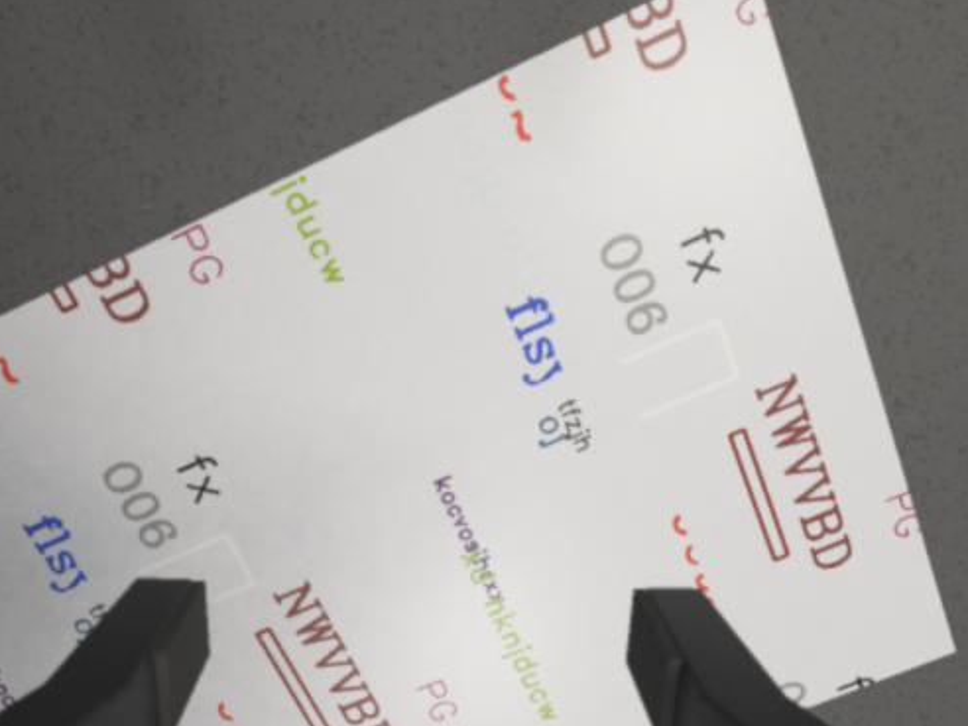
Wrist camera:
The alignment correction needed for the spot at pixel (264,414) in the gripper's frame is 4.4 centimeters left and 0.4 centimeters up.
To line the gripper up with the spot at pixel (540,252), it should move 3.1 centimeters right and 4.7 centimeters up.
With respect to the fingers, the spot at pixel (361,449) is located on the left.
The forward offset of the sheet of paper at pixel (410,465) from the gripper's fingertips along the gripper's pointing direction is 10.4 centimeters.
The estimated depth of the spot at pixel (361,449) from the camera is 23.0 centimeters.
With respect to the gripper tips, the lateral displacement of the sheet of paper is 0.4 centimeters left.
